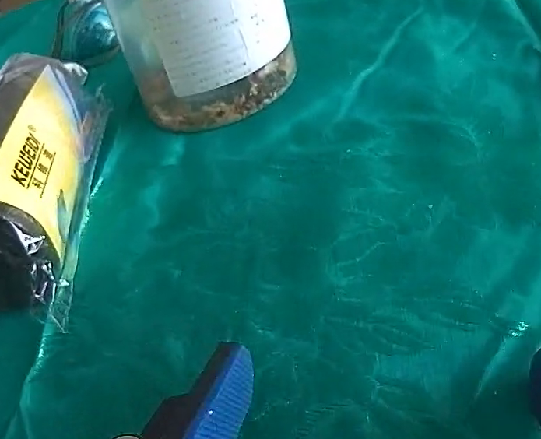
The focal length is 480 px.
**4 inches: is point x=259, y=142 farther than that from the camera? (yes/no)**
Yes.

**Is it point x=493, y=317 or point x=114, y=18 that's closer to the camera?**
Point x=493, y=317.

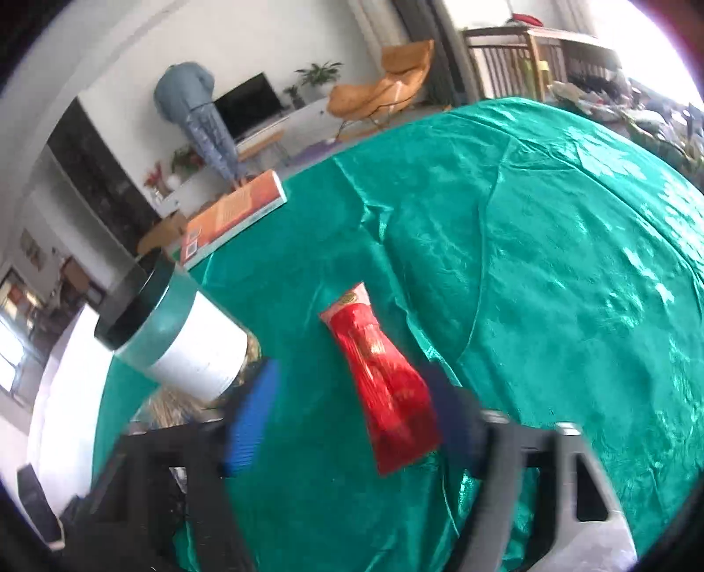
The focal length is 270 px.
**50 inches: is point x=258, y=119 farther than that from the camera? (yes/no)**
Yes.

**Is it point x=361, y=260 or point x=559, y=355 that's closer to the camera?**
Point x=559, y=355.

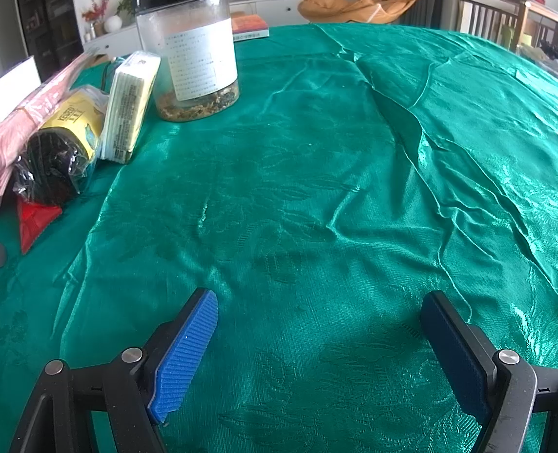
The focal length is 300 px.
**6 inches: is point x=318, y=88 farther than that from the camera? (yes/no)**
Yes.

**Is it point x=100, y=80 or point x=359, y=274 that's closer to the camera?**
Point x=359, y=274.

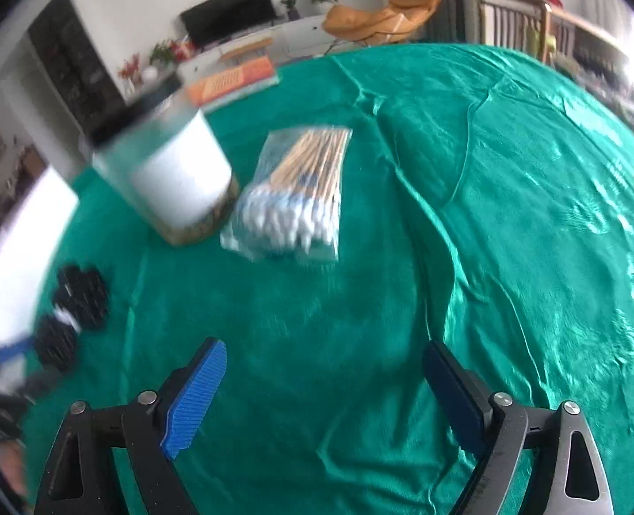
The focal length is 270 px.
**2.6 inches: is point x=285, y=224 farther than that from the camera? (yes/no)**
Yes.

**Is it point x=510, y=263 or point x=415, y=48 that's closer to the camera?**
Point x=510, y=263.

